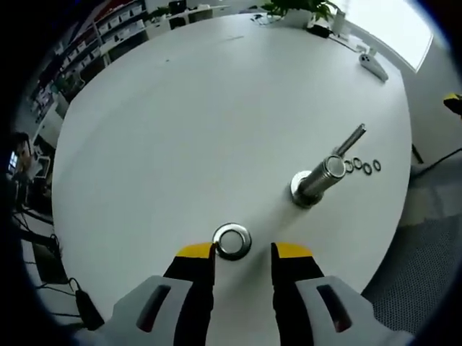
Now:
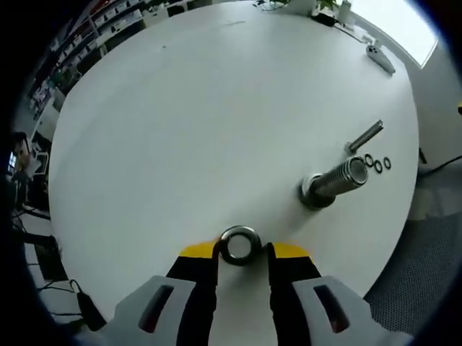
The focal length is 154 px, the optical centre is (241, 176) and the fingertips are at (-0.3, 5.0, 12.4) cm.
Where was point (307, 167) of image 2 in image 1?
[296, 170]
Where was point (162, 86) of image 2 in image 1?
[165, 97]
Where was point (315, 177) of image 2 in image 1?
[303, 178]
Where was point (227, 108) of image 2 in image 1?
[225, 118]
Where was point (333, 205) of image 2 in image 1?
[321, 203]
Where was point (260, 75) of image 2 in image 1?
[257, 87]
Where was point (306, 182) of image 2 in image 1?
[295, 183]
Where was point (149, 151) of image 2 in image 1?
[151, 157]
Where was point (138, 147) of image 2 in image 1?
[141, 153]
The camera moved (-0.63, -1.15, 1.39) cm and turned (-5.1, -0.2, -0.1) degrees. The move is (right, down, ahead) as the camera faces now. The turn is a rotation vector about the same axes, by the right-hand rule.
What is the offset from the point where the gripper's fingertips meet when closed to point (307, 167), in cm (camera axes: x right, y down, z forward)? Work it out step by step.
In image 1: (296, 170)
Lens distortion: too large to triangulate
Depth by eye ≈ 14.4 cm
Right of the camera ≈ 6.6 cm
Down from the camera ≈ -0.8 cm
From the fingertips = (right, down, depth) - fingertips = (6.6, -0.8, 14.4) - (-0.3, 5.0, 12.4) = (6.9, -5.8, 2.0) cm
Between the fingers? no
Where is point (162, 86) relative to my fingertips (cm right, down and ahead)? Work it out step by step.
In image 1: (165, 97)
Lens distortion: too large to triangulate
Depth by eye ≈ 18.6 cm
Right of the camera ≈ -12.2 cm
Down from the camera ≈ -14.0 cm
From the fingertips = (right, down, depth) - fingertips = (-12.2, -14.0, 18.6) - (-0.3, 5.0, 12.4) = (-11.9, -19.0, 6.2) cm
Between the fingers? no
